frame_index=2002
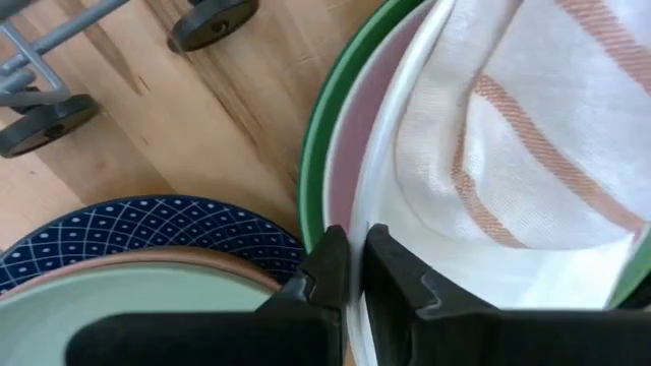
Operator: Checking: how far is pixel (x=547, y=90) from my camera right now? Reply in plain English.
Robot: Roughly 12.8 cm.
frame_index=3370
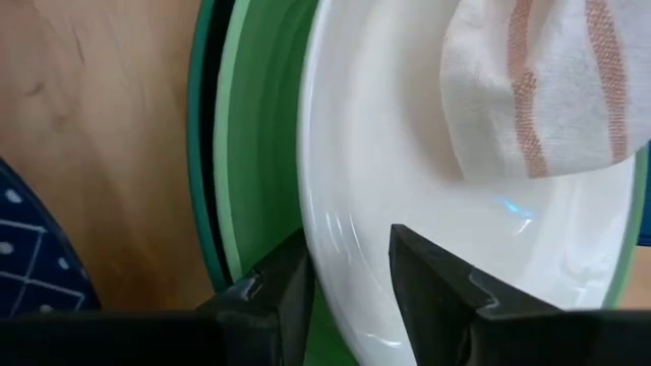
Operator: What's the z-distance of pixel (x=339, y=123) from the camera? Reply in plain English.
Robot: 10.0 cm.
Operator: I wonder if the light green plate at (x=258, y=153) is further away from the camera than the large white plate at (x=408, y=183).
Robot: no
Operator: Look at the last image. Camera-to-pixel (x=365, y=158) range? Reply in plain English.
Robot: Roughly 11.1 cm.
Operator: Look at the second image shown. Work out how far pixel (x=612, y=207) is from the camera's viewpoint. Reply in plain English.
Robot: I'd estimate 16.7 cm.
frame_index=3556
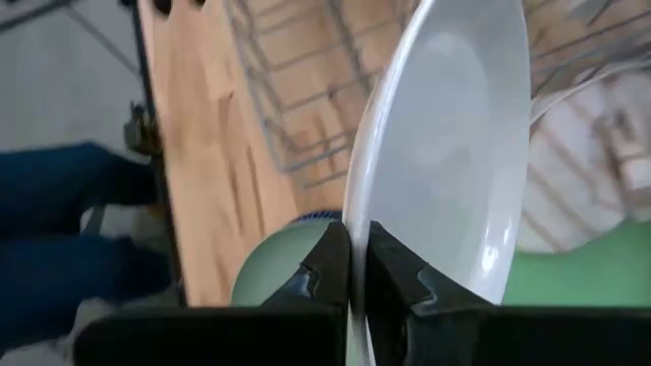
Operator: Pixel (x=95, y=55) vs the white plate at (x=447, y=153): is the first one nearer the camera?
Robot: no
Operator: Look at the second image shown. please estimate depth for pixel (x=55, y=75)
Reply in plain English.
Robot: Estimated at 8.2 cm.
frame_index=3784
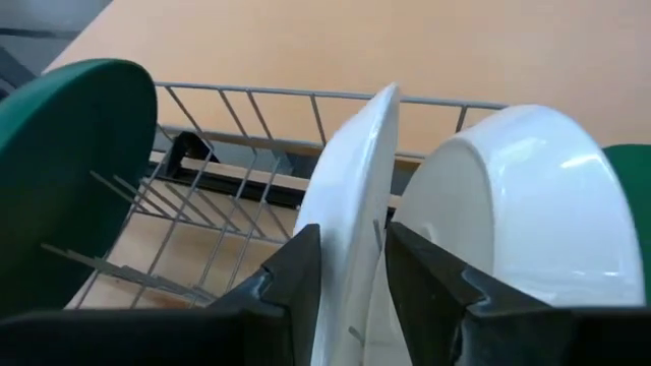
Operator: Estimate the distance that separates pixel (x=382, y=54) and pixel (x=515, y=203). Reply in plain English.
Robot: Looks like 46.4 cm.
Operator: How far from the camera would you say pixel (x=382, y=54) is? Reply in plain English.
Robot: About 53.4 cm from the camera.
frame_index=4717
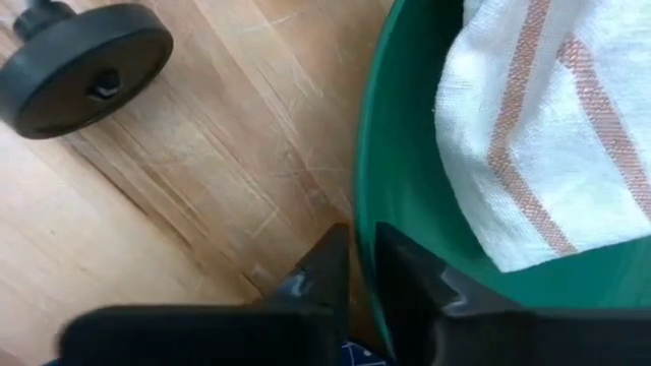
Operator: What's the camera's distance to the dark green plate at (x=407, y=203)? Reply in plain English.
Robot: 11.6 cm from the camera.
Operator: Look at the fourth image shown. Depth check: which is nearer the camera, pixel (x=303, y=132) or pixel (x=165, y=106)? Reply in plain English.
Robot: Closer: pixel (x=303, y=132)
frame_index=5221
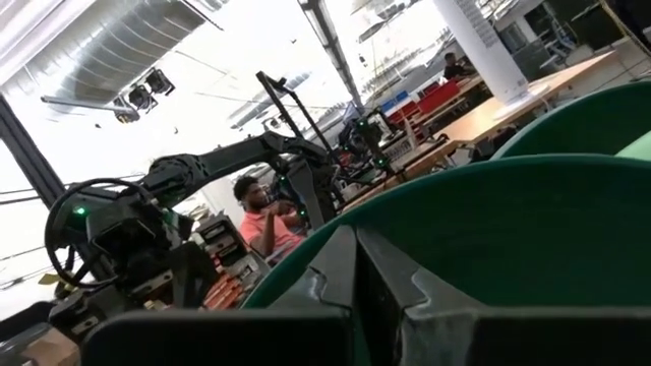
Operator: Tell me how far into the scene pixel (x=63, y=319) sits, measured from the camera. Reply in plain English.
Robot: Roughly 30.8 cm.
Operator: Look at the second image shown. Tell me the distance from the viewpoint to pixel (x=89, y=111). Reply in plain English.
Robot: Looks like 8.7 cm.
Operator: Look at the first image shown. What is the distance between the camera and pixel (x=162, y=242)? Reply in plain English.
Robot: Pixel (x=162, y=242) sits about 19.2 cm away.
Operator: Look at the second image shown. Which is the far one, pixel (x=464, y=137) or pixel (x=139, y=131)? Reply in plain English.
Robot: Pixel (x=464, y=137) sits farther back.
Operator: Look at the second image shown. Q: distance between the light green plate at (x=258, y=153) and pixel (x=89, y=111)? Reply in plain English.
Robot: Just about 4.7 cm.
